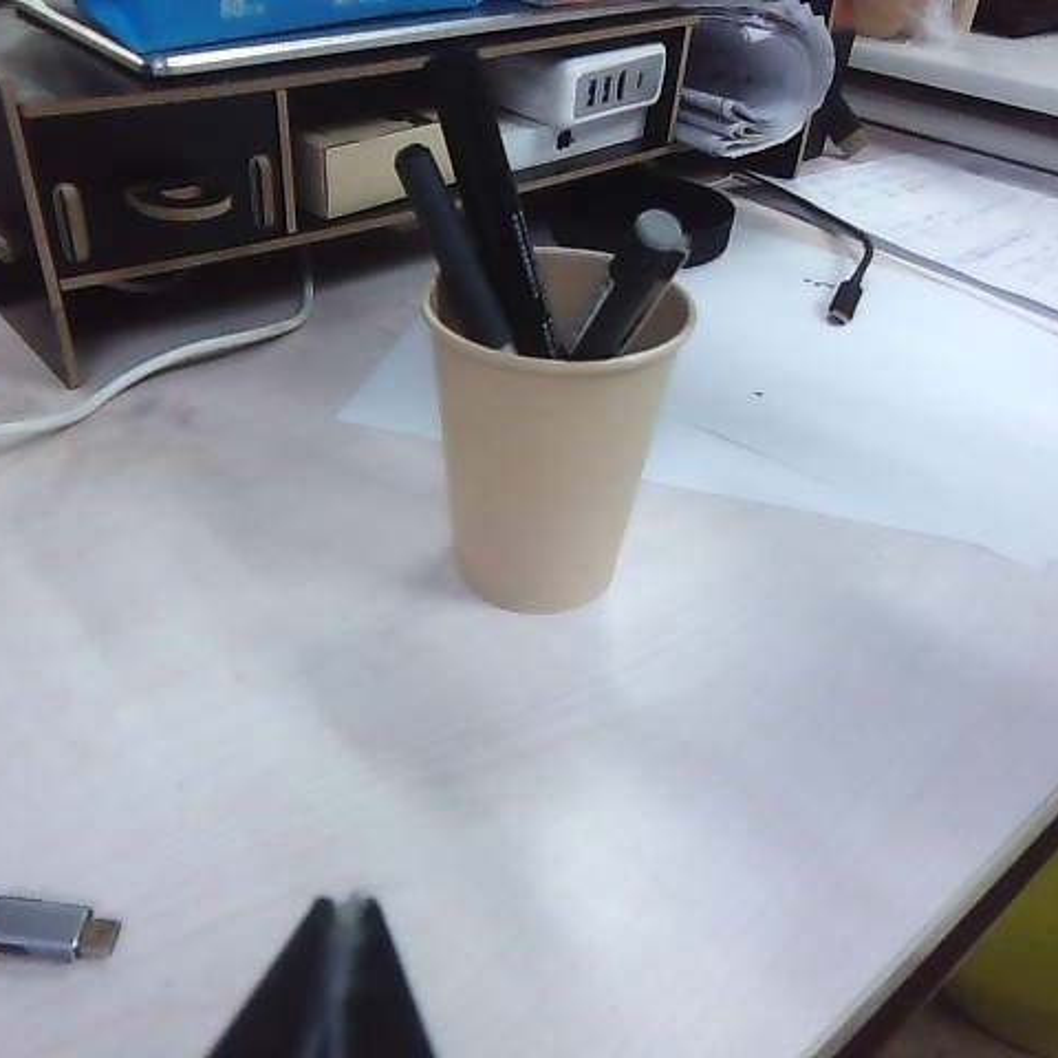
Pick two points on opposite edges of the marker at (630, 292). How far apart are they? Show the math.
True size ≈ 1.3 cm
Edge pixels: (606, 278), (651, 305)
Size in pixels = √((651 - 606)² + (305 - 278)²) = 52 px
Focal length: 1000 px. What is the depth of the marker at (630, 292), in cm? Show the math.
Distance = focal length × true size / size in pixels = 1000 × 1.3 / 52 = 25.0 cm
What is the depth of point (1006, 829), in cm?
25.0
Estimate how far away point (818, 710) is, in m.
0.281
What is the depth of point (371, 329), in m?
0.464
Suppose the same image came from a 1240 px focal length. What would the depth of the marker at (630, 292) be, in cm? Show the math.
Distance = focal length × true size / size in pixels = 1240 × 1.3 / 52 = 31.0 cm
